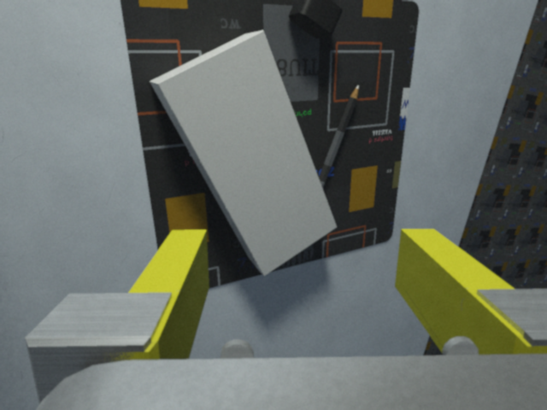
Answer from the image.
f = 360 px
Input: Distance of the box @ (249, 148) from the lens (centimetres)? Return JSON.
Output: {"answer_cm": 35.6}
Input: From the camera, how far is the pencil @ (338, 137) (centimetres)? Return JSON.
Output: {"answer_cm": 44.2}
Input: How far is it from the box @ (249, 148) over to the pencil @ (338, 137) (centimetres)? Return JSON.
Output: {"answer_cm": 13.8}
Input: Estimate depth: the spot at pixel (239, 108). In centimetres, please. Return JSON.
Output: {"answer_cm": 33.9}
